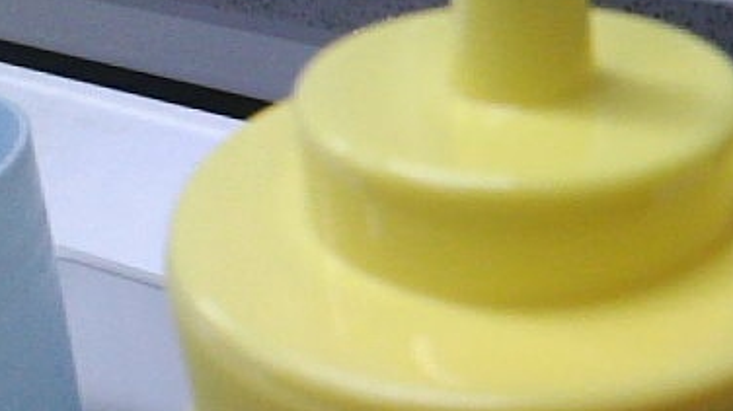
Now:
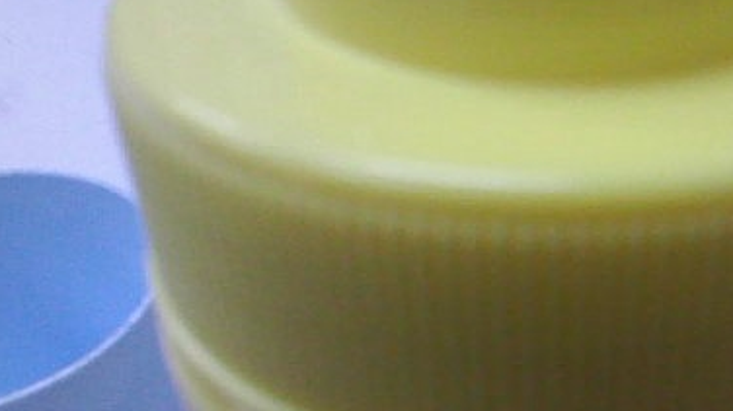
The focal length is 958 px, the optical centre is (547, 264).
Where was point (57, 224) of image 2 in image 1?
out of view
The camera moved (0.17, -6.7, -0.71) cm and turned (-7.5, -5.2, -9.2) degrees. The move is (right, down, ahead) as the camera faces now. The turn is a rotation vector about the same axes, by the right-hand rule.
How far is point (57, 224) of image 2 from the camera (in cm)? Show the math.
Match in image 1: out of view, so can't triangulate
Depth by eye ≈ 23.2 cm
